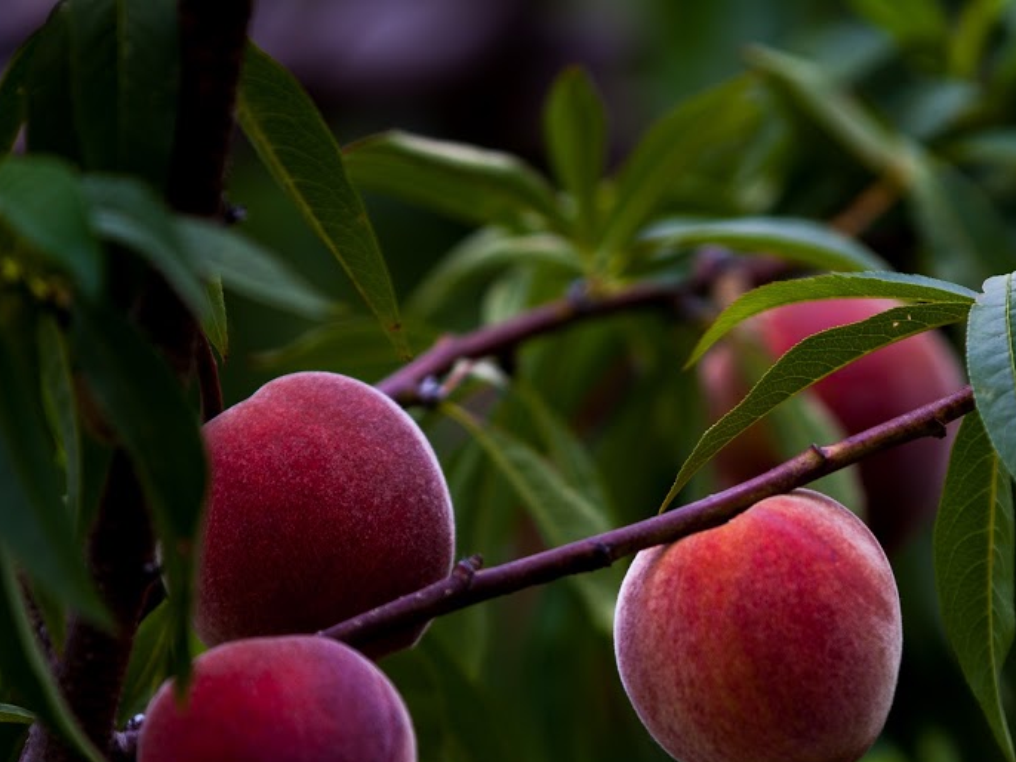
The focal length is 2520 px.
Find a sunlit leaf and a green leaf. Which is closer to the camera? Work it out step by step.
Sunlit leaf: pixel (978, 568), depth ≈ 60.4 cm
Green leaf: pixel (151, 447), depth ≈ 51.7 cm
Compare the depths: 51.7 < 60.4
Answer: green leaf
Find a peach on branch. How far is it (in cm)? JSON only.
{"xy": [763, 642], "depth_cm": 60.8}
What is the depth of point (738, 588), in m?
0.61
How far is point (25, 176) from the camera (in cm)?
51.5
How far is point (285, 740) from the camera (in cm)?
56.3
